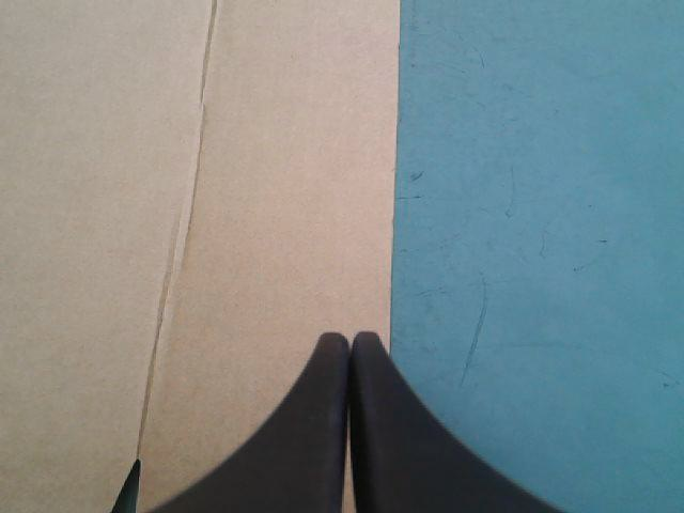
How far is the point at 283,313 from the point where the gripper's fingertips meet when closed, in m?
0.113

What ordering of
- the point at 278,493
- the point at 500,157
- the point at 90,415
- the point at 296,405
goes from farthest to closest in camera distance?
the point at 500,157 > the point at 90,415 > the point at 296,405 > the point at 278,493

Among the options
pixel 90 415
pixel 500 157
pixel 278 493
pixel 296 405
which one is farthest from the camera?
pixel 500 157

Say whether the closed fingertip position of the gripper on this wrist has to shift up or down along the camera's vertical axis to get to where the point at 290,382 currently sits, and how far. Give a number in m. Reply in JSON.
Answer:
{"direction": "down", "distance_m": 0.031}

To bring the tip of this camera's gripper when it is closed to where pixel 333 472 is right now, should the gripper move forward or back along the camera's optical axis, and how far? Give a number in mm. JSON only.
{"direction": "back", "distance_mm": 55}

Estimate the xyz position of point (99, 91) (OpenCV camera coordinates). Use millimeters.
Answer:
(-124, -72, 274)

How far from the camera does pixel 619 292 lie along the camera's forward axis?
0.231 metres

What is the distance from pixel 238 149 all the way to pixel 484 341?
146 mm

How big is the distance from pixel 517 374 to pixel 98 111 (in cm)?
23.6

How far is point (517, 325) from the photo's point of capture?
0.228 m

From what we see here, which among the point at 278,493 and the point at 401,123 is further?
the point at 401,123

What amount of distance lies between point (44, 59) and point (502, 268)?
258mm

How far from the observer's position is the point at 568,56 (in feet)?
0.894

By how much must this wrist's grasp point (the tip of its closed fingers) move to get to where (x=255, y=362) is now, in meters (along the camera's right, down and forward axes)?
(-0.037, 0.024, 0.103)

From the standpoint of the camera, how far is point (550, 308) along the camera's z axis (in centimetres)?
23.0

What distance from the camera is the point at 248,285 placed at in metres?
0.237

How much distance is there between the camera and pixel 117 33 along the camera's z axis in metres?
0.285

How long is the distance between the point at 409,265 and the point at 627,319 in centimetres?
9.5

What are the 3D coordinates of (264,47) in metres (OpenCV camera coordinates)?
(-0.040, -0.097, 0.280)

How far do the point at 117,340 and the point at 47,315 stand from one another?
0.114 feet

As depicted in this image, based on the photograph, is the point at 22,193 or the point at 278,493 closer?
the point at 278,493

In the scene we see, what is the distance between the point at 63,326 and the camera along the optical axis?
0.768ft

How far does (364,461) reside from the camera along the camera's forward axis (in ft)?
0.255

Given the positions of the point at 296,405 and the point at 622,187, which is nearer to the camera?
the point at 296,405

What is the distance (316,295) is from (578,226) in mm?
123

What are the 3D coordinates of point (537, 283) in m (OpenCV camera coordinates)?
(0.087, 0.023, 0.234)

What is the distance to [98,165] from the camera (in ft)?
0.853
